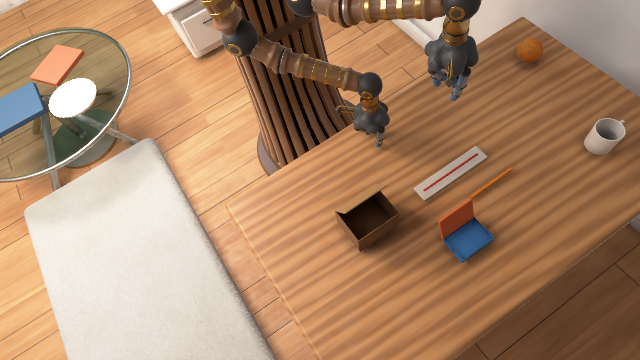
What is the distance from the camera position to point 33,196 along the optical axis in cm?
258.4

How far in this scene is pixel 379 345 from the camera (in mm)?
1245

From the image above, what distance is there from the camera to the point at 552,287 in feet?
6.398

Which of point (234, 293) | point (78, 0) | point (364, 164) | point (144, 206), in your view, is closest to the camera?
point (364, 164)

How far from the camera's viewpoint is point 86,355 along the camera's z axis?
200.3 cm

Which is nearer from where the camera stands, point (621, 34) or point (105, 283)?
point (621, 34)

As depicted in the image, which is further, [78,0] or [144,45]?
[78,0]

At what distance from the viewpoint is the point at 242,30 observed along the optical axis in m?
1.220

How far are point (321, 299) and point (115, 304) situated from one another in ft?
4.270

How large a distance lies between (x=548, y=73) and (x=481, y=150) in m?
0.439

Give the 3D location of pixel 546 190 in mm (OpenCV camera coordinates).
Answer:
(747, 35, 1398)

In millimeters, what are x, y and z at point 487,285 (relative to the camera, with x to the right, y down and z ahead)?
(507, 319, 1283)

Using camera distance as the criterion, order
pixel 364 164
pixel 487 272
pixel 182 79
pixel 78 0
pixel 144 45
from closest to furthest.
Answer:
pixel 487 272, pixel 364 164, pixel 182 79, pixel 144 45, pixel 78 0

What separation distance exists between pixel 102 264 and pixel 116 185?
46.7 centimetres

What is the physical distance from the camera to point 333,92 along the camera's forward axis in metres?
1.934

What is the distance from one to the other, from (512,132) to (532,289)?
0.560 meters

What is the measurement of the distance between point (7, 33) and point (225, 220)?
8.569 feet

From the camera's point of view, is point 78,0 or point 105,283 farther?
point 78,0

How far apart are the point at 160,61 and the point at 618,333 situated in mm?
3064

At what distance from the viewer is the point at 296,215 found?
1476 millimetres

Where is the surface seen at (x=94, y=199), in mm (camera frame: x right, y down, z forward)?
(-1283, 111, 2412)

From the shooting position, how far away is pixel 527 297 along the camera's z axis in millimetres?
1254

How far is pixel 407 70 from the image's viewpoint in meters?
2.655
